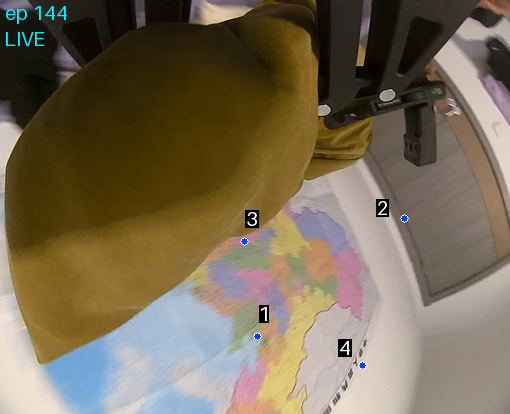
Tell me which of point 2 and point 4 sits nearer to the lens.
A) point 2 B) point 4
B
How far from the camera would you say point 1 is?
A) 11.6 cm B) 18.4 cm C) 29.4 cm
C
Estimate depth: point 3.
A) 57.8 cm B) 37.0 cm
B
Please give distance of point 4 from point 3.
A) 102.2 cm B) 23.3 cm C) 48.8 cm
C
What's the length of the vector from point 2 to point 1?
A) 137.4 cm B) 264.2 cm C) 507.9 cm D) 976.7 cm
A
